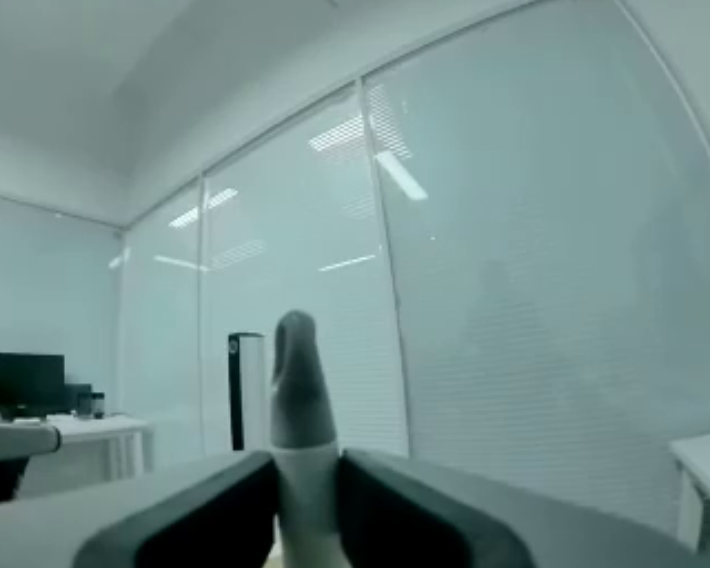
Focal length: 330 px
**Question:** Which is more close to camera, the point at (x=449, y=18) or the white broom handle at (x=302, y=546)?
**Answer:** the white broom handle at (x=302, y=546)

**Question:** From the camera, how far is the point at (x=336, y=114), in m? Roughly is fine.
**Answer:** 1.5 meters

**Question:** What's the z-distance of the point at (x=584, y=371) from the camera, in m? Roughly is fine.
**Answer:** 0.9 meters

**Question:** Between the point at (x=358, y=309) and the point at (x=320, y=500), which is nearer the lens?
**Answer:** the point at (x=320, y=500)

**Question:** How far does the camera sit from the point at (x=431, y=25), in m? Roughly is fine.
**Answer:** 1.3 meters

**Question:** Find the distance between the point at (x=427, y=198) and the camera. Report lengths in m. Roughly is fine.
**Answer:** 1.2 meters

**Question:** Distance, the white broom handle at (x=302, y=546) to the point at (x=584, y=371), in m? Roughly is fine.
**Answer:** 1.0 meters

